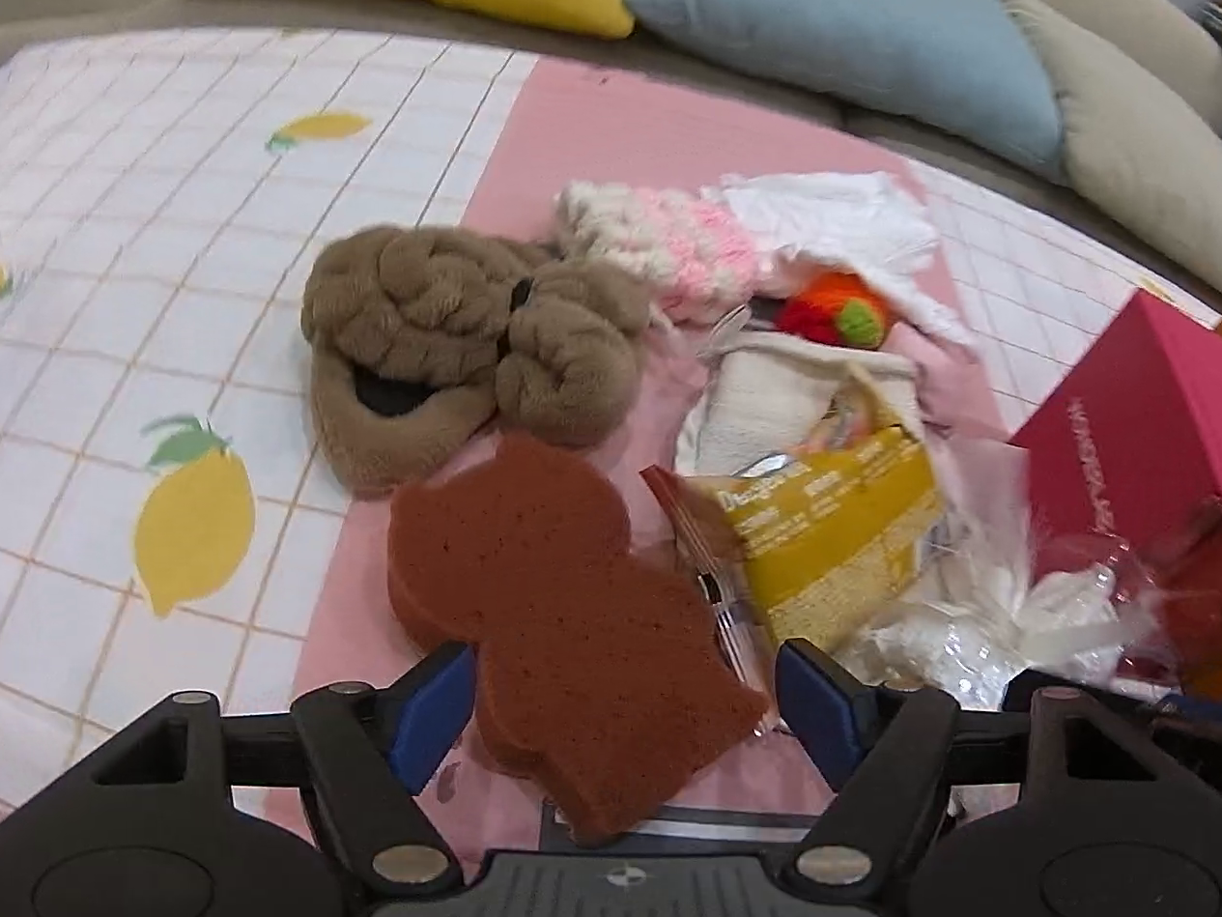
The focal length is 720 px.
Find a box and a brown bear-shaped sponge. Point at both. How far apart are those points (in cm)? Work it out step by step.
Box: pixel (1166, 442), depth ≈ 19.8 cm
Brown bear-shaped sponge: pixel (609, 690), depth ≈ 18.8 cm
Difference across the image ≈ 20.4 cm
Depth difference = 19.8 - 18.8 = 1.0 cm
Straight-line distance = sqrt(difference across the image^2 + depth difference^2) = sqrt(20.4^2 + 1.0^2) = 20.4 cm
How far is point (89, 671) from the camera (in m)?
0.18
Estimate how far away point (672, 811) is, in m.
0.20
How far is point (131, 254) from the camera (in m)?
0.28
